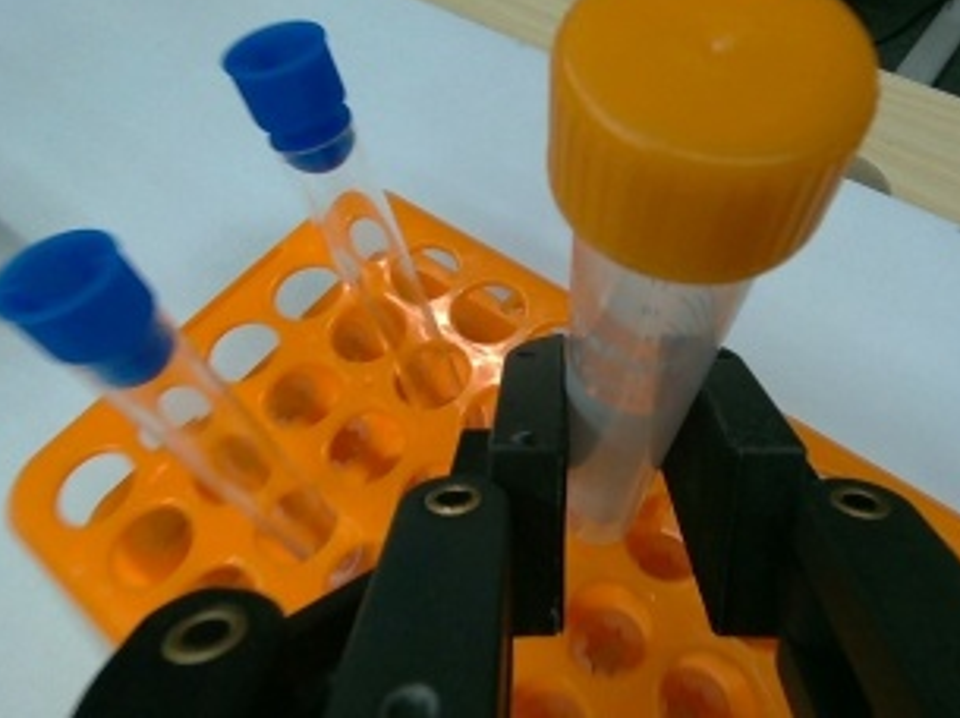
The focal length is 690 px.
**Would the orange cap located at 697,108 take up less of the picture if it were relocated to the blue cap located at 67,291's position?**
yes

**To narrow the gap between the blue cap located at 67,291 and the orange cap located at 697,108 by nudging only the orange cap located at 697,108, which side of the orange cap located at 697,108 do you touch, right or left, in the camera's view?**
right

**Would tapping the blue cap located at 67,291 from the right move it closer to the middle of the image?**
no

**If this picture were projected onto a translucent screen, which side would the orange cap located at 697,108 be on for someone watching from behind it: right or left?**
left

